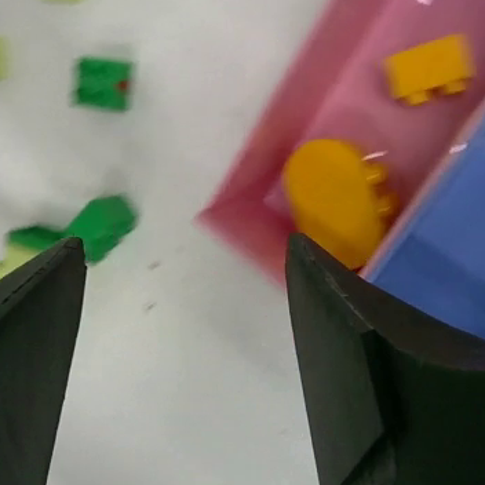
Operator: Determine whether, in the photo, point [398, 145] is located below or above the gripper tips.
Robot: above
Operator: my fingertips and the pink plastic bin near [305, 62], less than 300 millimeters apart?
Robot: yes
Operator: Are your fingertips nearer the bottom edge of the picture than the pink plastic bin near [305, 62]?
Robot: yes
